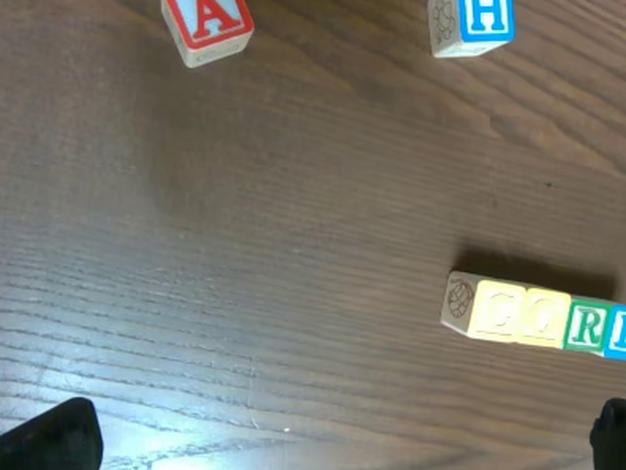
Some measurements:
Of the two, pixel <516, 260> and pixel <187, 386>, which one is farther back? -> Pixel <516, 260>.
Where along the depth axis is pixel <52, 317>, counting from the camera, in cm? -> Approx. 23.4 cm.
Is pixel <407, 382> further away from the camera than pixel <94, 70>? Answer yes or no. -> Yes.
camera to pixel <139, 439> distance pls
(Unit: cm) -> Approx. 24.7 cm.
